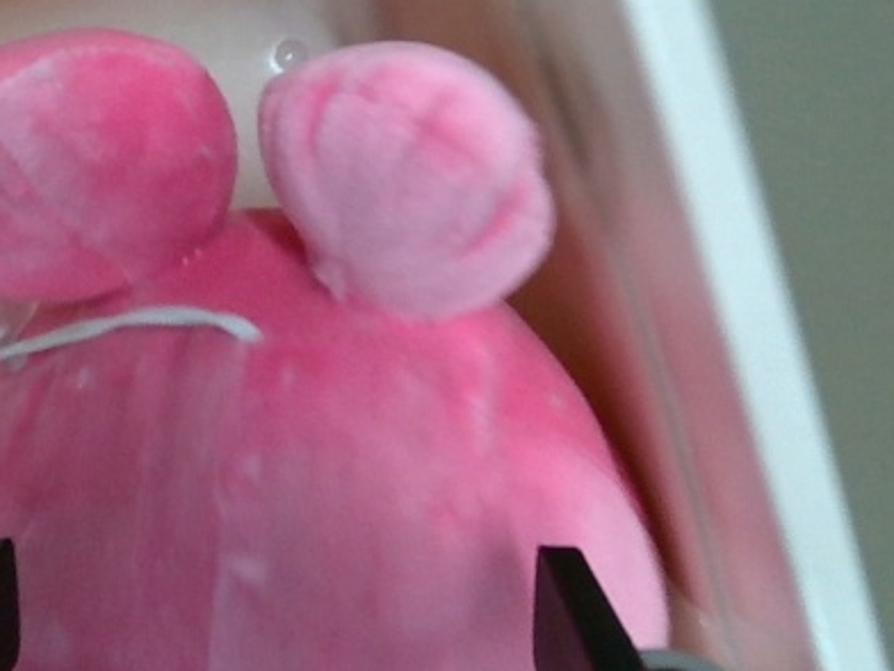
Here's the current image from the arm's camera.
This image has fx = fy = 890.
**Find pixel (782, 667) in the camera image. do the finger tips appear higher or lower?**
higher

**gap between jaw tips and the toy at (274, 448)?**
2.2 centimetres

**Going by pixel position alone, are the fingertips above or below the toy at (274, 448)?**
below

